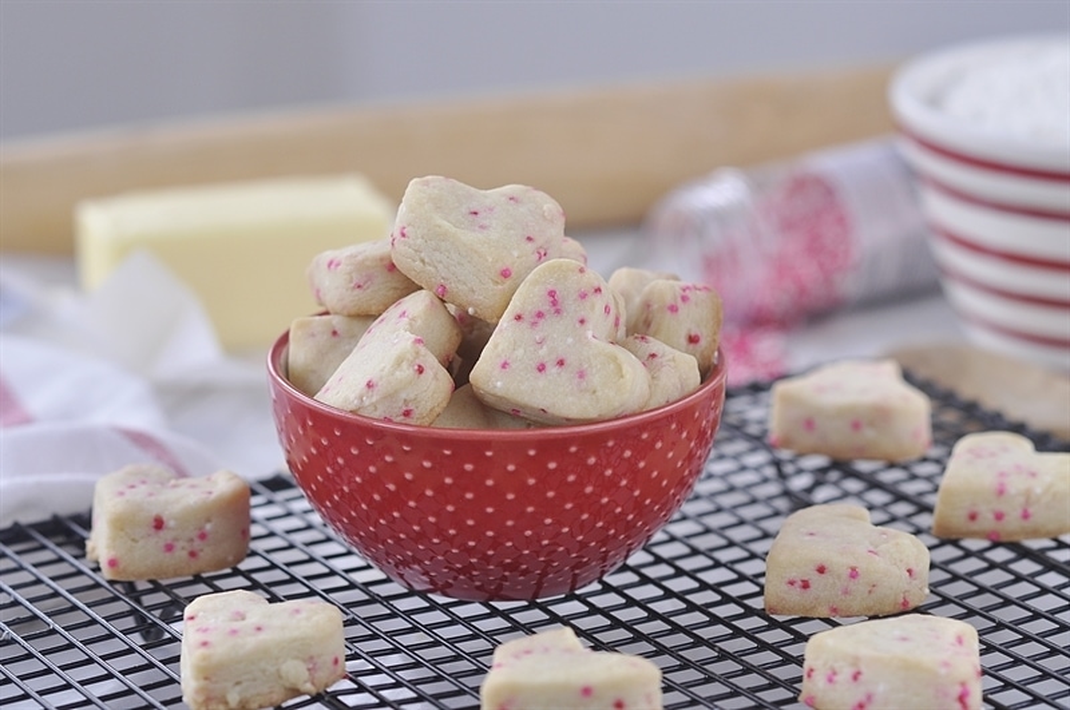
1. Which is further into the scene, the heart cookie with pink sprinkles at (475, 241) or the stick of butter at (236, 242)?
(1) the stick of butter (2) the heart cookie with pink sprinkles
1
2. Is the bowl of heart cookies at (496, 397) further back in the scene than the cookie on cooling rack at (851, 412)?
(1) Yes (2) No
2
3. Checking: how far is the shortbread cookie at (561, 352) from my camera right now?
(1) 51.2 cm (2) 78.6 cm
1
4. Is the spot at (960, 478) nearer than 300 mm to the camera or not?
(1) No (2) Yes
1
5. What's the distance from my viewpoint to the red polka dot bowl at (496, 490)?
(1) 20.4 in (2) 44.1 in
1
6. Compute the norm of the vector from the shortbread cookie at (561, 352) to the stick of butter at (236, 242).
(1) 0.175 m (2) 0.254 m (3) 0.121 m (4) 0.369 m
4
